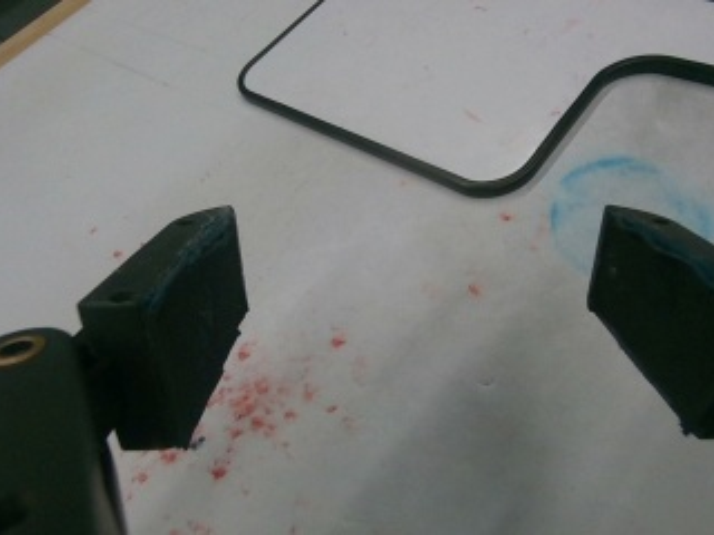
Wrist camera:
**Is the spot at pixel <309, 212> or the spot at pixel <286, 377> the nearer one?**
The spot at pixel <286, 377>

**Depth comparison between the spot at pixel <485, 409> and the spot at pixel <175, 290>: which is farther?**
The spot at pixel <485, 409>

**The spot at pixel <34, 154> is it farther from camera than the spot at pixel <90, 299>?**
Yes

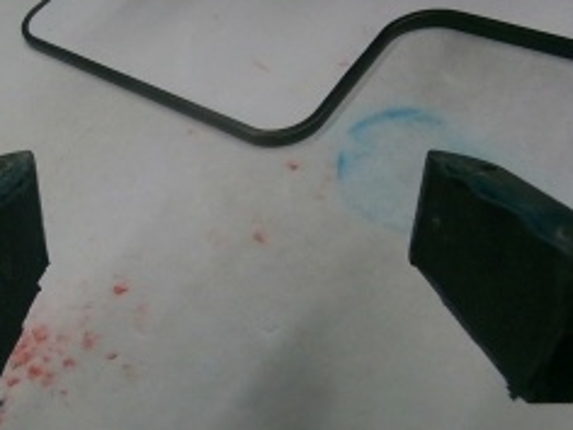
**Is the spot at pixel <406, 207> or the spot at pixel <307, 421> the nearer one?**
The spot at pixel <307, 421>

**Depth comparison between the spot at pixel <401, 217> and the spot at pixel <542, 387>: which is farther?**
The spot at pixel <401, 217>

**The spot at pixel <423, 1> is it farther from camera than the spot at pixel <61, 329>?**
Yes

